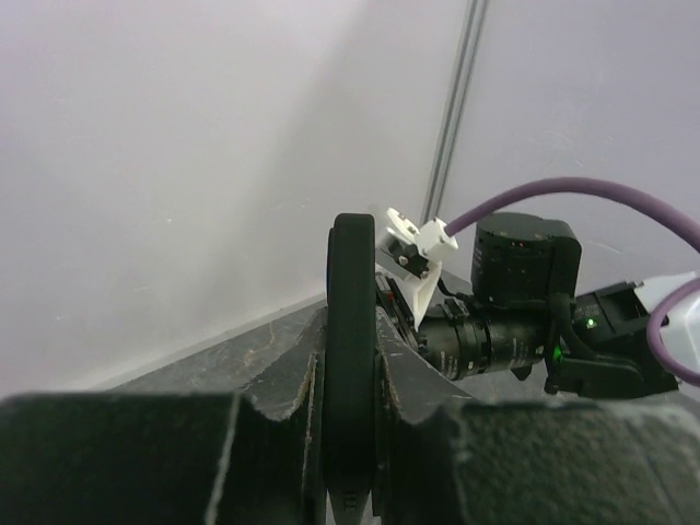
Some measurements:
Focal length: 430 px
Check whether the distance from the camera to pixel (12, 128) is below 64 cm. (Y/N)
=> Y.
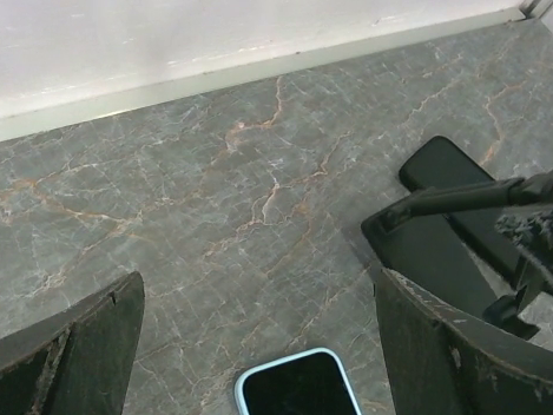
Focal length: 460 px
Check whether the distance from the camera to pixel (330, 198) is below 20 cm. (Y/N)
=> N.
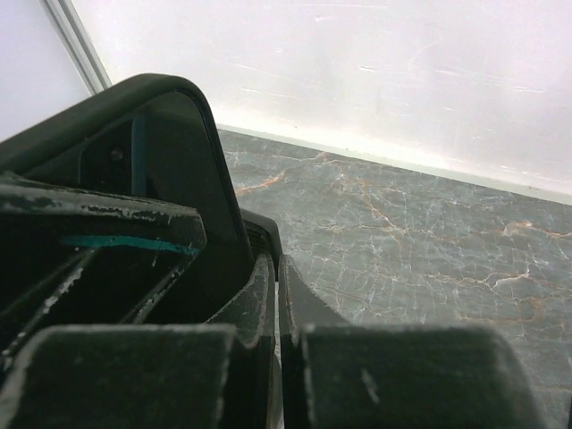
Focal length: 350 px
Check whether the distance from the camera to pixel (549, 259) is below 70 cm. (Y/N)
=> Y.
